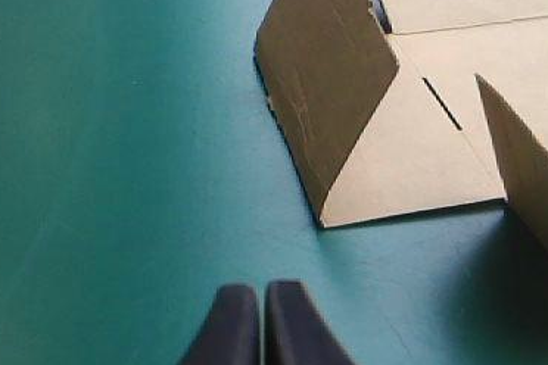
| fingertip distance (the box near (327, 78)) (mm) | 294 |
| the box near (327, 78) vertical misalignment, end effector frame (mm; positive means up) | -37 |
